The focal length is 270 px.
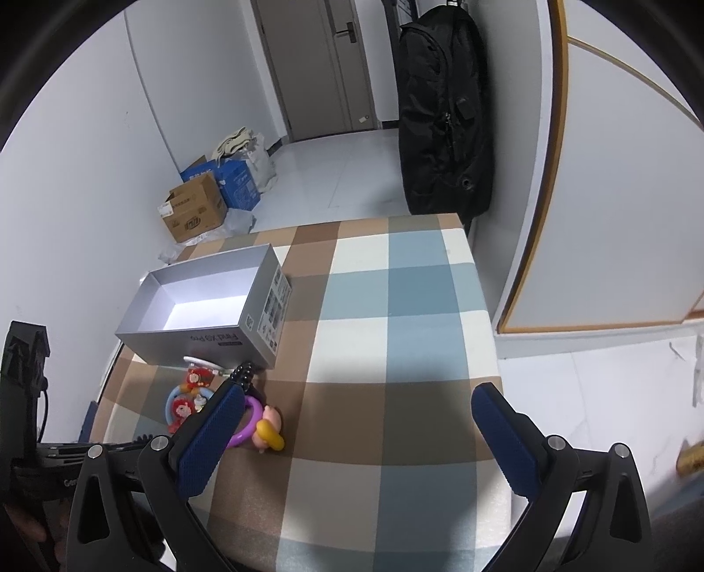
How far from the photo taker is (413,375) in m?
0.196

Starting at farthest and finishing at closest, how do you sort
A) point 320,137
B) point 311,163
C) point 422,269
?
point 320,137 > point 311,163 > point 422,269

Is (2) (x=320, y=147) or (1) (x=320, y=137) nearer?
(2) (x=320, y=147)

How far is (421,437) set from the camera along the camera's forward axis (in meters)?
0.165

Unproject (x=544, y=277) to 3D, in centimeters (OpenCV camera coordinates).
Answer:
(32.3, -5.0, 39.2)

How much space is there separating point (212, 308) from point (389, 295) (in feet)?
0.662

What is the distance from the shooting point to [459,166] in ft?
1.263

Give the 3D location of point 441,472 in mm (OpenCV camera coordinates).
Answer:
(53, 108, 146)

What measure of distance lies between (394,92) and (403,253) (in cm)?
228.3

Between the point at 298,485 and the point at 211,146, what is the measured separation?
1787 millimetres

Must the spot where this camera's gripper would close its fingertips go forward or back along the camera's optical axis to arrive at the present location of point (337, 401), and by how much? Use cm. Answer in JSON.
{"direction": "forward", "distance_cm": 6.5}

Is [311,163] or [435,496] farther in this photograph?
[311,163]

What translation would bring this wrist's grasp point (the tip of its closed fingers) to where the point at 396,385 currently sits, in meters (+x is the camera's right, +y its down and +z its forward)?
(0.027, 0.022, 0.065)

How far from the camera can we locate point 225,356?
20.9 centimetres

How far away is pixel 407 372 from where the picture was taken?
0.653 feet

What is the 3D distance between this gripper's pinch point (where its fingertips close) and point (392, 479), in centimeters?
8.1

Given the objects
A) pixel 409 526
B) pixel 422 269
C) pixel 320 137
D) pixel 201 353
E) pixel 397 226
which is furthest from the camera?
pixel 320 137

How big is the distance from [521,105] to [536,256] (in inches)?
9.18

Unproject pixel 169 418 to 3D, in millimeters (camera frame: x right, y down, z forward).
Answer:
(-169, 100, 184)

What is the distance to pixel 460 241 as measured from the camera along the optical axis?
0.283 metres

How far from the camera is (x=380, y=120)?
198.2cm

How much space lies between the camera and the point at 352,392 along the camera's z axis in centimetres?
19.6

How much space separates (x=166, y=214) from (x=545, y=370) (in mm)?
1483

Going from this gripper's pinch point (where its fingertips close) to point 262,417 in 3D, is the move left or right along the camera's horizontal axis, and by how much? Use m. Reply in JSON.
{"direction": "left", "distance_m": 0.070}

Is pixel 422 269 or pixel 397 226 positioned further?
pixel 397 226

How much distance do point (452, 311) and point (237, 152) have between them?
147.5 cm

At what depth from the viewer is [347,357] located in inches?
8.58
